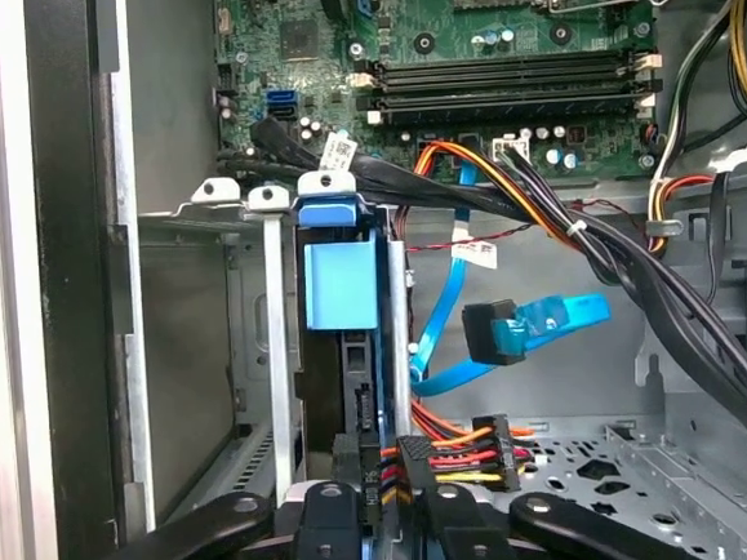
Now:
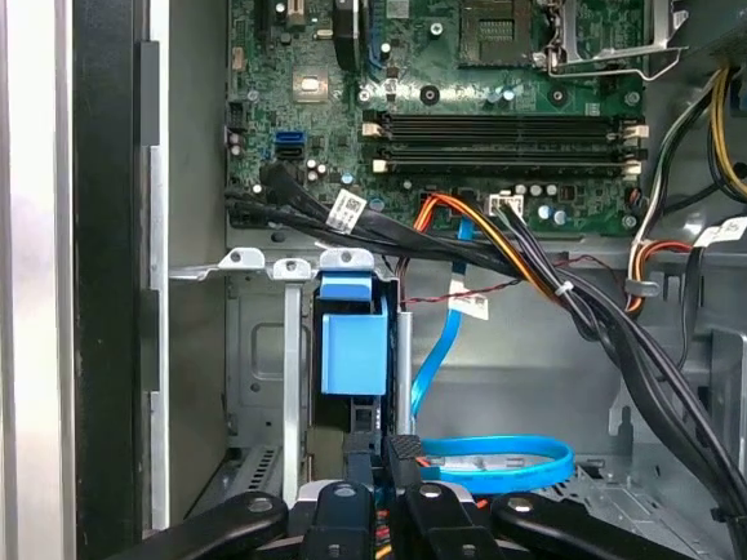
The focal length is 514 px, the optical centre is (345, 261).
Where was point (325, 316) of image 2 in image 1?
[307, 246]
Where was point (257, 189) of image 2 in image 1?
[250, 151]
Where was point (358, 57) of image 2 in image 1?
[343, 2]
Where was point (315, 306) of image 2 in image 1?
[297, 239]
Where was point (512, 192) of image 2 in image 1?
[517, 136]
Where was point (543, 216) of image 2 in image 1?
[552, 160]
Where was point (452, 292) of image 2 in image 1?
[455, 239]
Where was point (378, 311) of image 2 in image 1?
[365, 239]
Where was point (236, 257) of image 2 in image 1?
[209, 188]
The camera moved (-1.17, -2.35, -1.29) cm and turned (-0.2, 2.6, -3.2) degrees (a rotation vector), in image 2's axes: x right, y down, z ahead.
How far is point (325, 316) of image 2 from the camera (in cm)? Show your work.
In image 1: (307, 246)
Lens distortion: small
Without the rotation = (307, 246) rotated by (0.2, -2.6, 3.2) degrees = (284, 241)
Disparity in y = 241 - 316 = -75 px
Pixels from centre = 241 - 261 = -20 px
Depth = (focal length * move down - pixels from centre * move ahead) / disparity = (514 * (-2.35) - (-20) * (-1.29)) / (-75) = (-1207.9 - 25.8) / (-75) = -1233.7 / (-75) = 16.4 cm
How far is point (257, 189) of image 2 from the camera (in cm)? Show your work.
In image 1: (250, 151)
Lens distortion: small
Without the rotation = (250, 151) rotated by (0.2, -2.6, 3.2) degrees = (232, 142)
Disparity in y = 142 - 189 = -47 px
Pixels from centre = 142 - 261 = -119 px
Depth = (focal length * move down - pixels from centre * move ahead) / disparity = (514 * (-2.35) - (-119) * (-1.29)) / (-47) = (-1207.9 - 153.51) / (-47) = -1361.41 / (-47) = 29.0 cm
